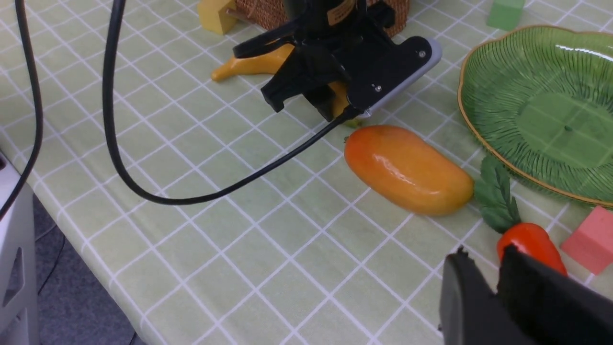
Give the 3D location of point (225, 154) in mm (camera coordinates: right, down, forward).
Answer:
(-95, -28, 458)

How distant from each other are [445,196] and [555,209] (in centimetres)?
12.1

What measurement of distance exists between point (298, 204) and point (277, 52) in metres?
0.184

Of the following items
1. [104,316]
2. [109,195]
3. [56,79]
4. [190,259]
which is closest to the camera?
[190,259]

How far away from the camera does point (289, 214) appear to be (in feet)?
1.348

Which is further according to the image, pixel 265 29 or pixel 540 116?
pixel 265 29

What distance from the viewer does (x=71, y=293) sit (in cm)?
117.8

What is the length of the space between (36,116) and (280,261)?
33.3 centimetres

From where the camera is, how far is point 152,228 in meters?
0.406

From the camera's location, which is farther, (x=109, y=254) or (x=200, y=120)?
(x=200, y=120)

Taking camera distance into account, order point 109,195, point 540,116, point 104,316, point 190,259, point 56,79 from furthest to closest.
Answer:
1. point 104,316
2. point 56,79
3. point 540,116
4. point 109,195
5. point 190,259

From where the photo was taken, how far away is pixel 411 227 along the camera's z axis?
1.312 feet

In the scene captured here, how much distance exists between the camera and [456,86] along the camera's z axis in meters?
0.510

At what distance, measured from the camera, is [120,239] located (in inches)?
15.74

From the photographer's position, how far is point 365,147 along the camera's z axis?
39.2 centimetres

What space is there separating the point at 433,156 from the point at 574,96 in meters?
0.235

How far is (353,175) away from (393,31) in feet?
0.754

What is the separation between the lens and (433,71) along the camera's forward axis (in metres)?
0.527

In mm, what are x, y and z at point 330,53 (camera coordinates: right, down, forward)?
(11, -99, 338)

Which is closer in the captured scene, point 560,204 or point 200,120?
point 560,204

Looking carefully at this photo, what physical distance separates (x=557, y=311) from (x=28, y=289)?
55.4 centimetres

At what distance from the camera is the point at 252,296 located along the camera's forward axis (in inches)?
14.34

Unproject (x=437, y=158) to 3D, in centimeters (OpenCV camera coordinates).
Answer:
(10.6, -1.9, 38.1)
